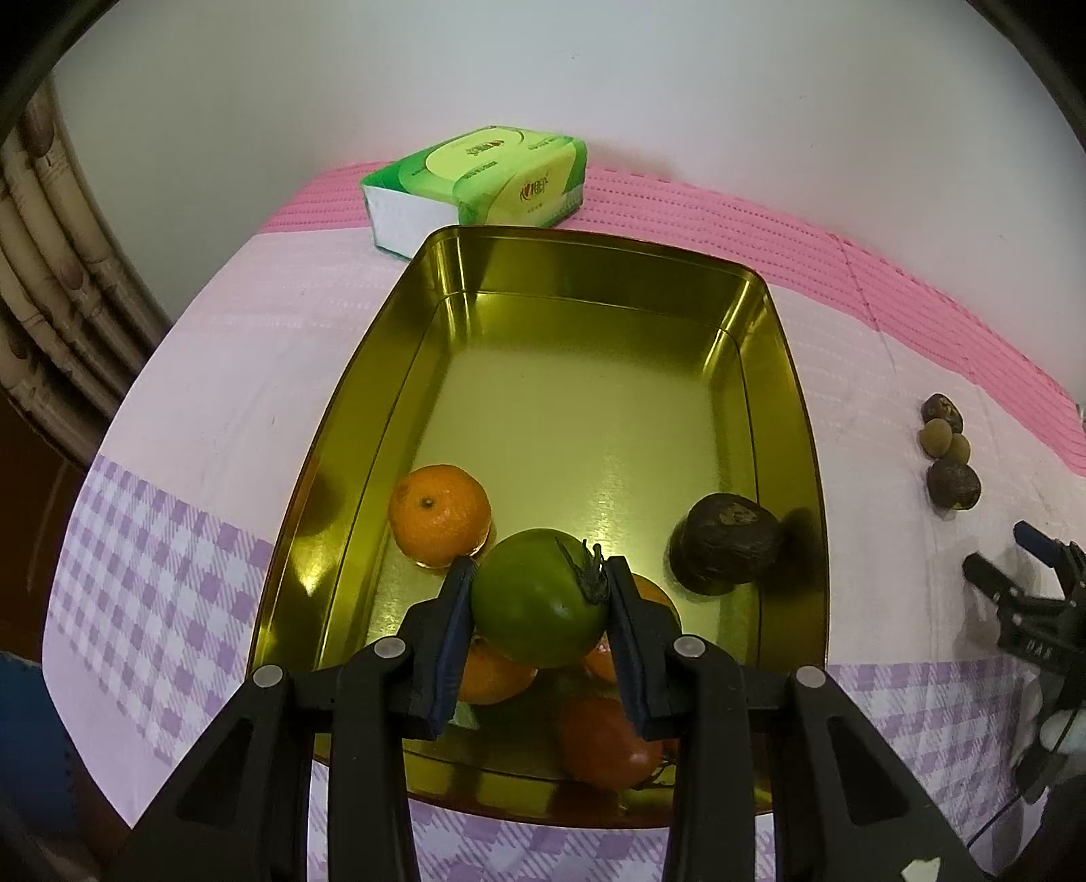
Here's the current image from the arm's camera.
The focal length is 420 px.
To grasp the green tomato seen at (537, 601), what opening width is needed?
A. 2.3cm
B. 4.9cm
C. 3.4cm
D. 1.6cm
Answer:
C
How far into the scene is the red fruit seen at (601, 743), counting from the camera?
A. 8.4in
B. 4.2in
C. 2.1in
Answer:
B
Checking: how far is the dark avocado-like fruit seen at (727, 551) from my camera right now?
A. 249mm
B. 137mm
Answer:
B
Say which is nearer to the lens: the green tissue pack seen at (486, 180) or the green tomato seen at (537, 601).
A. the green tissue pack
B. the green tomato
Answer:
B
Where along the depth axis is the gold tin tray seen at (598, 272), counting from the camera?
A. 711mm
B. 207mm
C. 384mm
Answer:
B
